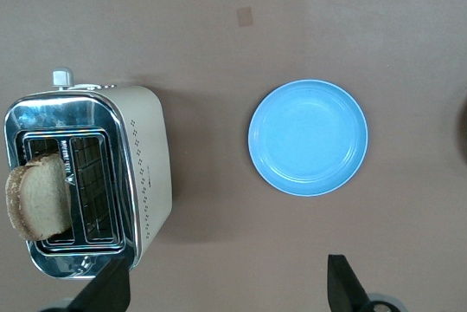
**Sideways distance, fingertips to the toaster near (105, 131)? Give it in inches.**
6.5 in to the left, roughly.

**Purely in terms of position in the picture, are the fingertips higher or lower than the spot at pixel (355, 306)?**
In the picture, the fingertips appear higher than the spot at pixel (355, 306).

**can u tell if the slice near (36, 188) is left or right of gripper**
I'd say left.

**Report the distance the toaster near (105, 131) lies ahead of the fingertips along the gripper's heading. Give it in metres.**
Around 0.241 m forward.

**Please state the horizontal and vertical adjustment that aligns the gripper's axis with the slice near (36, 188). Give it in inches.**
To line the gripper up with the slice near (36, 188) in its own frame, it should move 9.6 in to the left and 0.8 in down.

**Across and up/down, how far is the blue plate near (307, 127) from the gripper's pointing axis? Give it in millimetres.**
In the end effector's frame, pointing the fingers straight at the blue plate near (307, 127) calls for a shift of 104 mm to the right and 39 mm up.

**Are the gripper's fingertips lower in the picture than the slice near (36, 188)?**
Yes.

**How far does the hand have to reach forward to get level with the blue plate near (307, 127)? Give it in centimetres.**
The blue plate near (307, 127) is 41.2 cm ahead.

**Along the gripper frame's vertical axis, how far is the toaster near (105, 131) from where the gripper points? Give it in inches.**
The up/down offset of the toaster near (105, 131) from the tool axis, in the gripper frame, is 1.8 in up.

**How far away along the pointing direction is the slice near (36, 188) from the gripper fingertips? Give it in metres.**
Approximately 0.228 m.

